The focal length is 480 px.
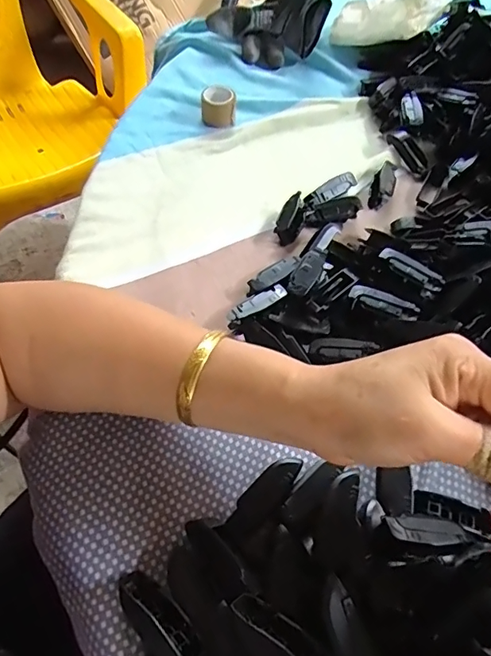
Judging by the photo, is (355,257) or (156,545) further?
(355,257)

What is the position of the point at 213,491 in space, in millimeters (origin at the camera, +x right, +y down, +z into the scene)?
(-19, 98, 291)

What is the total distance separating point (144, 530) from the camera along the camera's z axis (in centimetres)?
27.7

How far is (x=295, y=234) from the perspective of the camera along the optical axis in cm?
39.4

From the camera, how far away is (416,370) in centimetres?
20.1

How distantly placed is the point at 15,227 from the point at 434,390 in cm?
151.0

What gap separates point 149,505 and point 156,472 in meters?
0.019

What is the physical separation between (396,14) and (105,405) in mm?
495

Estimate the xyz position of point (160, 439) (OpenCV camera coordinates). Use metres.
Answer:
(-0.054, 0.070, 0.304)

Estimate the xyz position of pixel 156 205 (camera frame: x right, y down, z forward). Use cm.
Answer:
(-7.8, -10.7, 41.9)

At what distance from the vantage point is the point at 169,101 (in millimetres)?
493

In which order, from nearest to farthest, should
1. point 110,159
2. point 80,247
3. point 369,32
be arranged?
1. point 80,247
2. point 110,159
3. point 369,32

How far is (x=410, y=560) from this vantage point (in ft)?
0.837

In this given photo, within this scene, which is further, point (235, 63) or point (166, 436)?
point (235, 63)

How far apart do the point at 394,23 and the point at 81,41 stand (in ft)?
6.851

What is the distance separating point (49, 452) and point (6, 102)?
1.207m

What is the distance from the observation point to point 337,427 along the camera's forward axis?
0.203 metres

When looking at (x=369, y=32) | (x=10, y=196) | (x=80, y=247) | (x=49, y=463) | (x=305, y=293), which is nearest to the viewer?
(x=49, y=463)

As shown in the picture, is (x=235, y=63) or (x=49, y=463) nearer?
(x=49, y=463)

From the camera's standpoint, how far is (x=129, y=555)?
0.270 meters

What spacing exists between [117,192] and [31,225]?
46.76 inches

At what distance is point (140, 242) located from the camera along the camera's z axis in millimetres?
395

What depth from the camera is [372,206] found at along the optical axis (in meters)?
0.434
